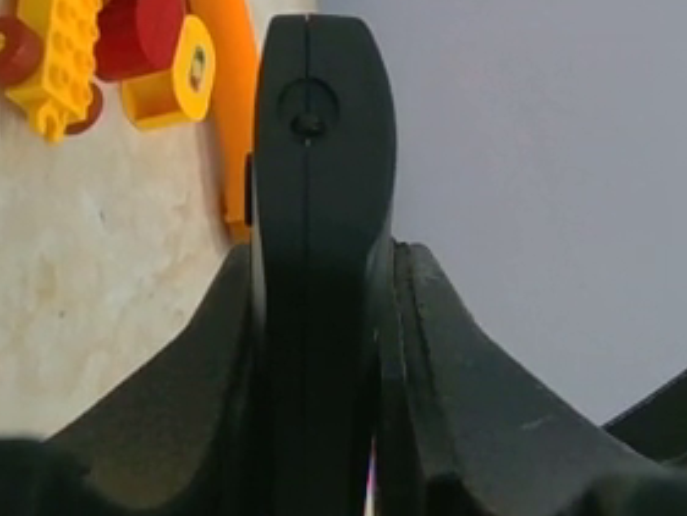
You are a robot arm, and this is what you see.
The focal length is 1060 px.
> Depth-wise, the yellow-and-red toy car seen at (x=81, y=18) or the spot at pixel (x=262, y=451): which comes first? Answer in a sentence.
In the comparison between the yellow-and-red toy car seen at (x=81, y=18) and the spot at pixel (x=262, y=451), the closer to the camera is the spot at pixel (x=262, y=451).
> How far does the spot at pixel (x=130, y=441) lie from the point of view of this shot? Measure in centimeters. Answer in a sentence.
Looking through the camera, the spot at pixel (x=130, y=441) is about 8.6 cm away.
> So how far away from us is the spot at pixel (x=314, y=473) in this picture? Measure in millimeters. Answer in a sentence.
The camera sees the spot at pixel (x=314, y=473) at a depth of 114 mm.
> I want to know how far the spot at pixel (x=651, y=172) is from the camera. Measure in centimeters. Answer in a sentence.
In this image, the depth of the spot at pixel (x=651, y=172) is roughly 83.5 cm.
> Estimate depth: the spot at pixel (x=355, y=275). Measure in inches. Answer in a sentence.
The spot at pixel (x=355, y=275) is at a depth of 4.1 in.
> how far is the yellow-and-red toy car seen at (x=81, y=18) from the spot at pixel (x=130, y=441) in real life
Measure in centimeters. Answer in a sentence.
The distance of the spot at pixel (x=130, y=441) from the yellow-and-red toy car seen at (x=81, y=18) is about 40.2 cm.
